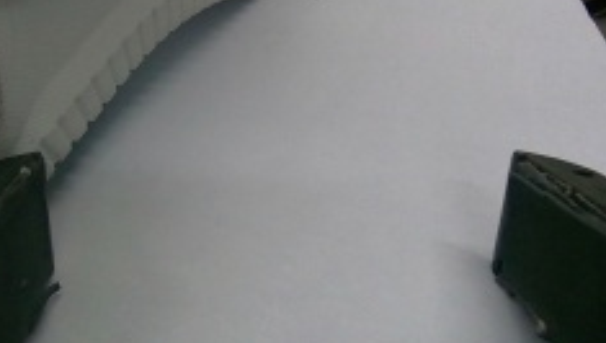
<question>Find the depth of the spot at pixel x=483, y=16. (Unit: centimetres) Reply in plain English.</question>
<answer>Seen from the camera, the spot at pixel x=483, y=16 lies at a depth of 17.0 centimeters.</answer>
<question>Find the depth of the spot at pixel x=491, y=37. (Unit: centimetres) Reply in plain English.</question>
<answer>Seen from the camera, the spot at pixel x=491, y=37 lies at a depth of 16.3 centimeters.</answer>
<question>Find the depth of the spot at pixel x=385, y=194. (Unit: centimetres) Reply in plain English.</question>
<answer>Seen from the camera, the spot at pixel x=385, y=194 lies at a depth of 11.9 centimeters.</answer>
<question>Find the depth of the spot at pixel x=29, y=287. (Unit: centimetres) Reply in plain English.</question>
<answer>Seen from the camera, the spot at pixel x=29, y=287 lies at a depth of 7.3 centimeters.</answer>
<question>Find the depth of the spot at pixel x=241, y=14. (Unit: centimetres) Reply in plain English.</question>
<answer>Seen from the camera, the spot at pixel x=241, y=14 lies at a depth of 16.0 centimeters.</answer>
<question>Find the depth of the spot at pixel x=527, y=181. (Unit: centimetres) Reply in plain English.</question>
<answer>Seen from the camera, the spot at pixel x=527, y=181 lies at a depth of 8.8 centimeters.</answer>
